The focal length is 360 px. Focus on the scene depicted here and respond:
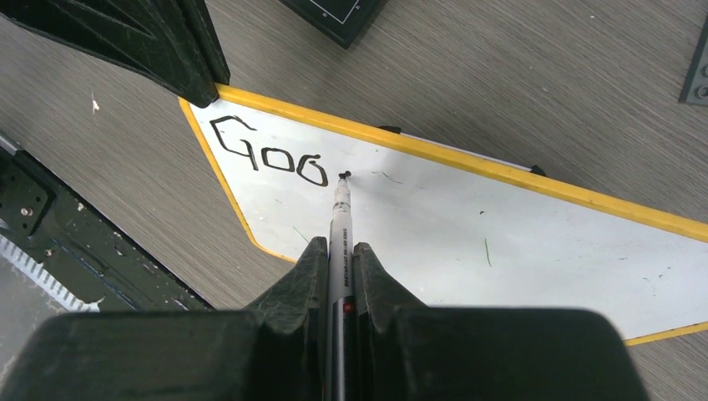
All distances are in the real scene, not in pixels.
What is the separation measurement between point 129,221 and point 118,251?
3.9 centimetres

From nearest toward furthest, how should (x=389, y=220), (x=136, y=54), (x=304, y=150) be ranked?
1. (x=136, y=54)
2. (x=304, y=150)
3. (x=389, y=220)

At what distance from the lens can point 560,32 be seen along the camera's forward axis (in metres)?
0.30

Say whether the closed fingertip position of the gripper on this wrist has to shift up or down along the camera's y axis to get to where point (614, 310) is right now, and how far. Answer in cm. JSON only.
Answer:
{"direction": "down", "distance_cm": 4.8}

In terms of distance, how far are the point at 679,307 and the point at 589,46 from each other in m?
0.21

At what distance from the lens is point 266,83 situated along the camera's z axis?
0.35 m

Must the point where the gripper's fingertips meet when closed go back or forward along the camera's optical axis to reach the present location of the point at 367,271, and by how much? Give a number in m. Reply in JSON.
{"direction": "back", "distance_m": 0.042}

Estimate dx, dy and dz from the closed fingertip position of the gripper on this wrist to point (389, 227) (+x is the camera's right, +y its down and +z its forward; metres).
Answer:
(0.027, -0.004, 0.073)

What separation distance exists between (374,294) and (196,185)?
13.40 inches

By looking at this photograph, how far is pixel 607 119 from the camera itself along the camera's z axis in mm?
299

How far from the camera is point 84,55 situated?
385 millimetres

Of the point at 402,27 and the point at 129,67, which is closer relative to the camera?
the point at 129,67

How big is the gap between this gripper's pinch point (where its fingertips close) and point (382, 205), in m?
0.06

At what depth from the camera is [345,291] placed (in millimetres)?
115

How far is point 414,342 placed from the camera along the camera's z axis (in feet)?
0.12

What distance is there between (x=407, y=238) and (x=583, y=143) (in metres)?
0.20

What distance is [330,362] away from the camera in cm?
9.5

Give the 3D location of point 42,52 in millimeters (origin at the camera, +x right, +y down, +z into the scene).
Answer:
(-340, -169, 395)

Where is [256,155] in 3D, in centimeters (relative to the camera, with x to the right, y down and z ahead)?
(-5.2, -2.8, 20.3)

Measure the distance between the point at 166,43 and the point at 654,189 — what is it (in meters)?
0.37

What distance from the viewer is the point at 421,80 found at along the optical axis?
0.32 metres

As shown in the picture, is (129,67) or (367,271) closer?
(367,271)

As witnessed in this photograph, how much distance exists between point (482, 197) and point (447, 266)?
0.09m

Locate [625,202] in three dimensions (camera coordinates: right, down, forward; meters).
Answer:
(0.118, -0.001, 0.152)

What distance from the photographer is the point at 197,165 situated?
1.242 ft

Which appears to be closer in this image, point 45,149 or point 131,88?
point 131,88

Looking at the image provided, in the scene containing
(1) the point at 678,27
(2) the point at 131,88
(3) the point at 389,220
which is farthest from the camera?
(2) the point at 131,88
